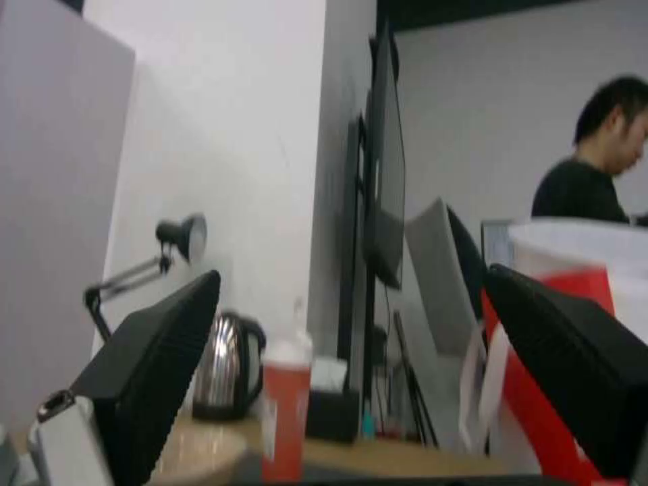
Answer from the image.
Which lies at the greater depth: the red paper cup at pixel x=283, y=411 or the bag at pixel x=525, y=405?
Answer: red paper cup
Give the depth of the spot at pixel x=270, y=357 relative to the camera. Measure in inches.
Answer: 19.6
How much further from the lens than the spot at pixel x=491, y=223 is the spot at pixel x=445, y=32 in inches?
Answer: 31.1
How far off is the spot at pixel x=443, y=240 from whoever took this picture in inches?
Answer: 73.1
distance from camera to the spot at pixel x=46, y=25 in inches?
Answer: 45.7
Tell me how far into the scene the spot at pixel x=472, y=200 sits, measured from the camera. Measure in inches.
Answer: 125.8
